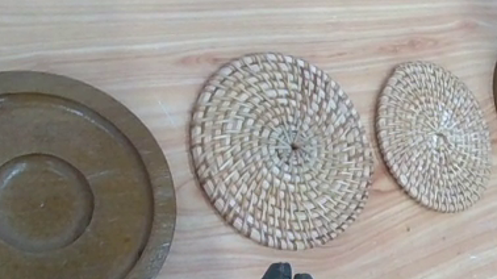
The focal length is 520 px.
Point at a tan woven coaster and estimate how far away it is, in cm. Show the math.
Position in the image: (279, 144)
Opposite edges: (224, 66), (336, 234)
Apparent size = √((336 − 224)² + (234 − 66)²) = 202 px
Real size ≈ 10.5 cm
Distance = focal length × real size / apparent size = 520 × 10.5 / 202 = 27.0 cm
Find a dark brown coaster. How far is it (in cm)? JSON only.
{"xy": [23, 198], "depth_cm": 20.4}
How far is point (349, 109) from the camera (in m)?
0.30
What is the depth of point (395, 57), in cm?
32.9
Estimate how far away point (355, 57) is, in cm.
31.2
